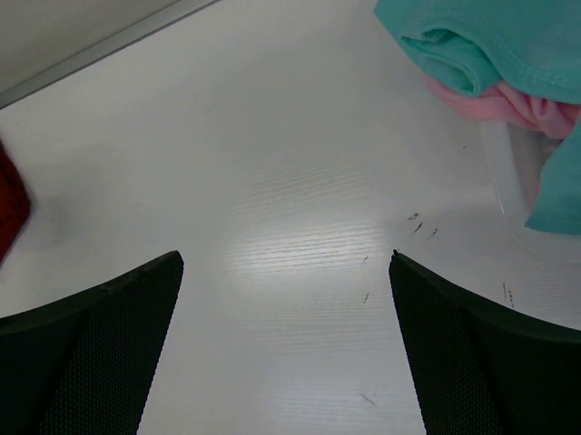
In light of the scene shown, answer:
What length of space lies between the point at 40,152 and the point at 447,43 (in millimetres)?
589

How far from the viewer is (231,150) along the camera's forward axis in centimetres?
40.1

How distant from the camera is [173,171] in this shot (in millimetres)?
433

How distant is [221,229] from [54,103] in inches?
13.98

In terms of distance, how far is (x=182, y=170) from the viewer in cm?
42.7

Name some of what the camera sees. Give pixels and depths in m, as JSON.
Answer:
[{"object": "pale laundry basket", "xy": [513, 177], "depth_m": 0.202}]

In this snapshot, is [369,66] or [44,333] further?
[369,66]

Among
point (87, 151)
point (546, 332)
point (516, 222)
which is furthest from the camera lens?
point (87, 151)

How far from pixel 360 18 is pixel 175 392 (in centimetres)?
46.7

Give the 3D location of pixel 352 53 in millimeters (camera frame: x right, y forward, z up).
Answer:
(53, 347, 159)

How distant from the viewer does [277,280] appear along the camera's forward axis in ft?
1.23

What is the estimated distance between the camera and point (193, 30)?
16.71 inches

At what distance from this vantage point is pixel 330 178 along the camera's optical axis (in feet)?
1.16

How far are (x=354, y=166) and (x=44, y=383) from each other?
12.01 inches

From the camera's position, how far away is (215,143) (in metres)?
0.41

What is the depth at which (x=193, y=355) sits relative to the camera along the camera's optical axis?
1.372 ft

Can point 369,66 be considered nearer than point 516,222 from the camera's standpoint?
No

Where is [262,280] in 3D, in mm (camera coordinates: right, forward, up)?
(-38, 383, -71)
